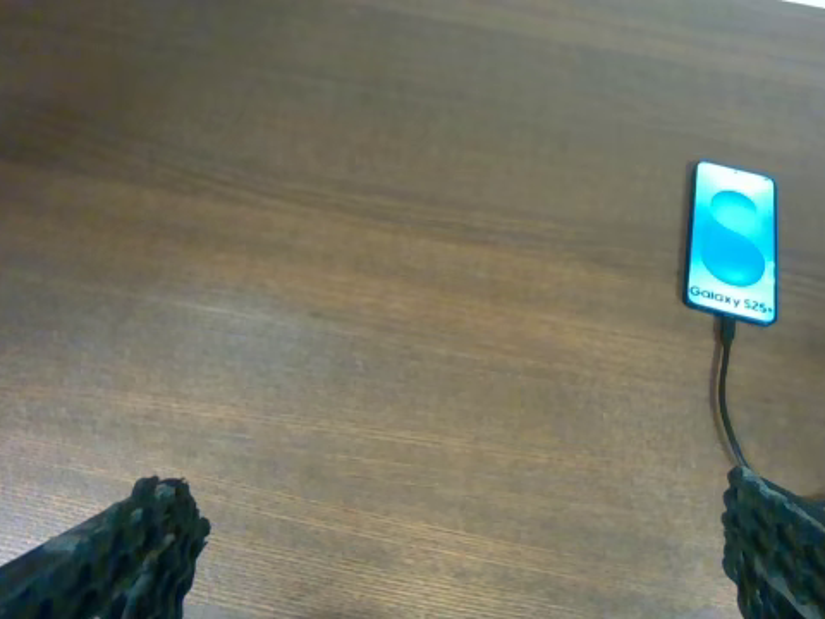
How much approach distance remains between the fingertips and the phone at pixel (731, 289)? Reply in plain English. The forward offset of the phone at pixel (731, 289) from the gripper's fingertips along the gripper's axis is 348 mm.
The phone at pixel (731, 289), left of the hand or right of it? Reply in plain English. Horizontally, the phone at pixel (731, 289) is offset from the gripper to the right.
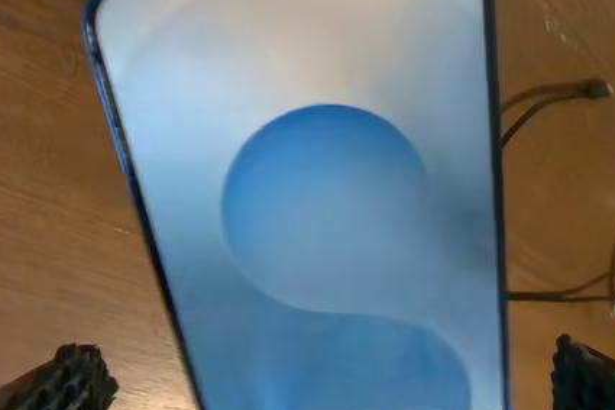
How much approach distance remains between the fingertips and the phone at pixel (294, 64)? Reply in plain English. The forward offset of the phone at pixel (294, 64) from the gripper's fingertips along the gripper's axis is 21 mm.
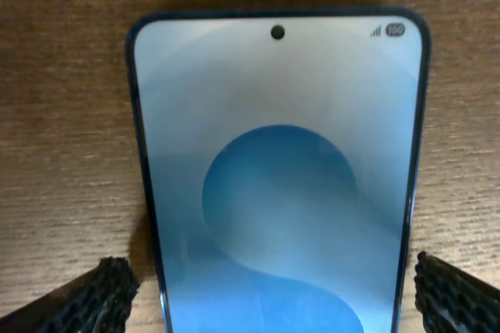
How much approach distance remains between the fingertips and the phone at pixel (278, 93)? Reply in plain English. The forward offset of the phone at pixel (278, 93) from the gripper's fingertips along the gripper's axis is 7 mm.
